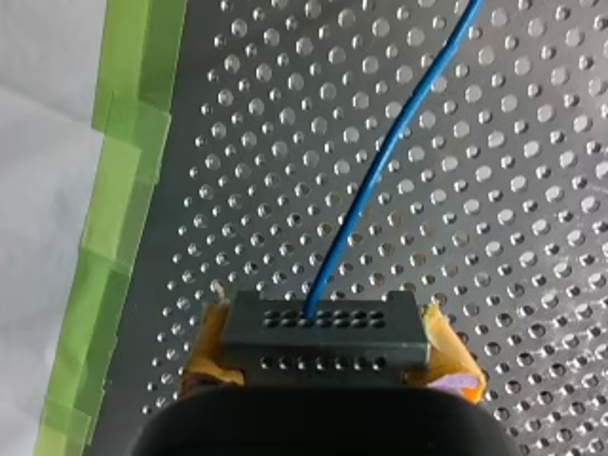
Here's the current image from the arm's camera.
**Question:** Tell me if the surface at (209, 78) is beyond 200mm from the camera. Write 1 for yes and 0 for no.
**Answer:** 1

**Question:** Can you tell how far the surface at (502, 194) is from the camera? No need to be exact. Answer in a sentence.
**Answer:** It's roughly 329mm from the lens.

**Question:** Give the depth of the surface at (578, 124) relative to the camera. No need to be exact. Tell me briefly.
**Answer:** About 314mm from the camera.

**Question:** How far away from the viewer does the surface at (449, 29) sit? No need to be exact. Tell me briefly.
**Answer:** 314mm from the camera.

